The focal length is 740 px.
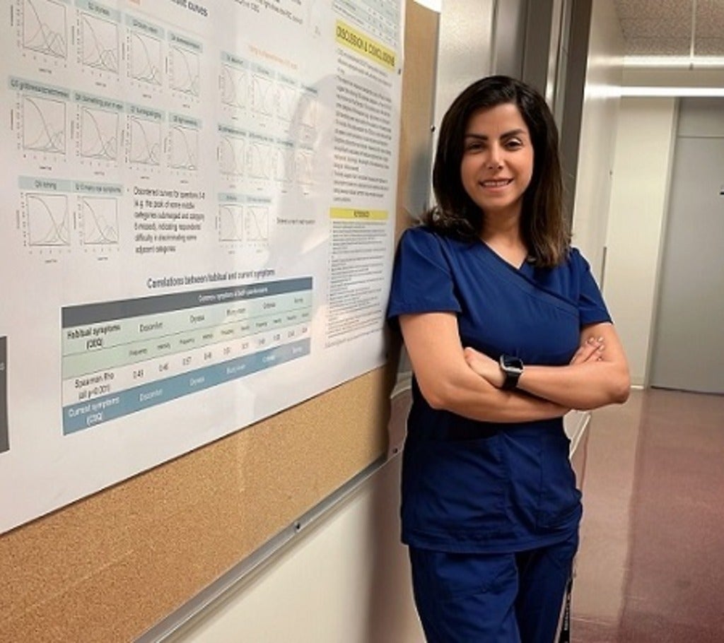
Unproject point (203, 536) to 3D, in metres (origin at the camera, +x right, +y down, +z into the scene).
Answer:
(-0.20, 0.27, 0.94)

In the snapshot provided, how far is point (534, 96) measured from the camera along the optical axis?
1542mm

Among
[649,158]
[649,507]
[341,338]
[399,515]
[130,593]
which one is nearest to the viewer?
[130,593]

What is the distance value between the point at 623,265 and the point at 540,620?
5.45 meters

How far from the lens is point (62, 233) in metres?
0.67

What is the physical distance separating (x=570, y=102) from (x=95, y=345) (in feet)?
8.68

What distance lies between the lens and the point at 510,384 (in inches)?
55.4

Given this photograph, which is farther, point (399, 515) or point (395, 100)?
point (399, 515)

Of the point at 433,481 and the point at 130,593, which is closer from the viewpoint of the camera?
the point at 130,593

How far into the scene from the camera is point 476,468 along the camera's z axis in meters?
1.45

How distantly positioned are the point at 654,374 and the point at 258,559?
6.32 metres

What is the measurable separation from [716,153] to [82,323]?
21.9 feet

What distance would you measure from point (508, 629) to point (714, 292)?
5.79 metres

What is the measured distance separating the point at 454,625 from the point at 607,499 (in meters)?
2.82

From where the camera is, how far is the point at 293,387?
1.12 meters

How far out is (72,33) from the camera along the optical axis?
2.18 feet

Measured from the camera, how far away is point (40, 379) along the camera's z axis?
2.17 ft

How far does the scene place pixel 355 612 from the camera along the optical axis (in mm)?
1504

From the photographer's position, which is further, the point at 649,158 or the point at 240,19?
the point at 649,158

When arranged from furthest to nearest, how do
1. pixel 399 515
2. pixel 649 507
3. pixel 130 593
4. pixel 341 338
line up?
pixel 649 507 > pixel 399 515 > pixel 341 338 > pixel 130 593

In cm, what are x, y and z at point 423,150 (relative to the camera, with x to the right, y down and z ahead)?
(13, -38, 163)

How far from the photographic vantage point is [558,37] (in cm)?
267

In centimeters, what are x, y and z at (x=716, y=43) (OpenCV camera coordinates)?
(244, -192, 512)
